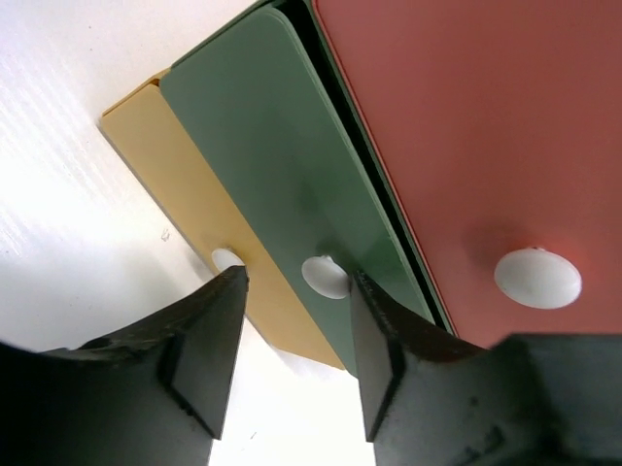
To line the gripper up with the small white knob at (538, 279), it needs to move 6.7 cm right.
